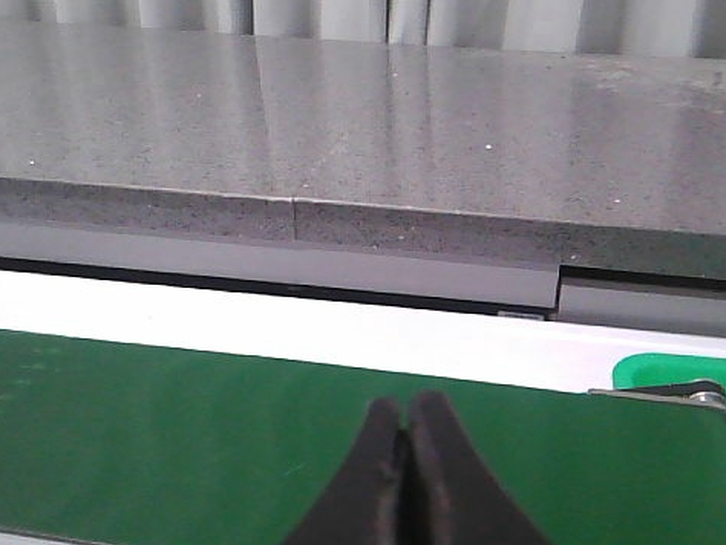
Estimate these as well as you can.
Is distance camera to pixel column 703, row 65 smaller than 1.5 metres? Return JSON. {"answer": true}
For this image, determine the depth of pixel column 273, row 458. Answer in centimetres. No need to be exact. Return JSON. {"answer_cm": 39}
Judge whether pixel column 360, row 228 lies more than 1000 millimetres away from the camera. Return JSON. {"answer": false}
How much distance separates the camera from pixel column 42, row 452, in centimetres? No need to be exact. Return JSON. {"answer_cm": 39}
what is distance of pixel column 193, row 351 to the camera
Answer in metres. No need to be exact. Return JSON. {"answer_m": 0.47}
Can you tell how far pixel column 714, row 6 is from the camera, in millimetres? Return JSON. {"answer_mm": 1054}
